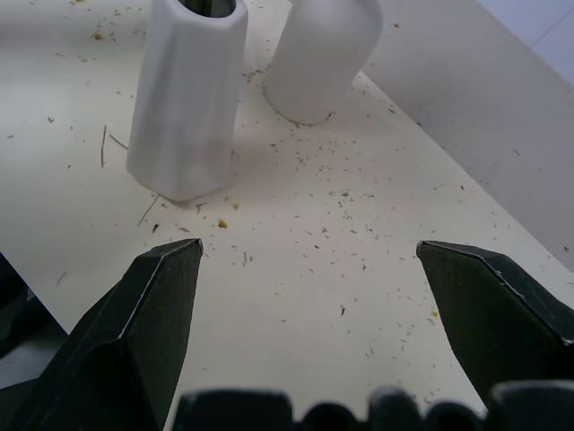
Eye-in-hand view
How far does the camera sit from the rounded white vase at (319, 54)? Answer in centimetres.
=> Looks like 28.6 centimetres.
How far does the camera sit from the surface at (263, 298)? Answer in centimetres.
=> Looks like 26.3 centimetres.
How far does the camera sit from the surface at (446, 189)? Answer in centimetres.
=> Looks like 39.3 centimetres.
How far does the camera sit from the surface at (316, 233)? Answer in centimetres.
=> Looks like 30.6 centimetres.
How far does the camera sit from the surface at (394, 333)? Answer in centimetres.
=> Looks like 28.9 centimetres.
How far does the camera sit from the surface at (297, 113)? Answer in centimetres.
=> Looks like 34.3 centimetres.
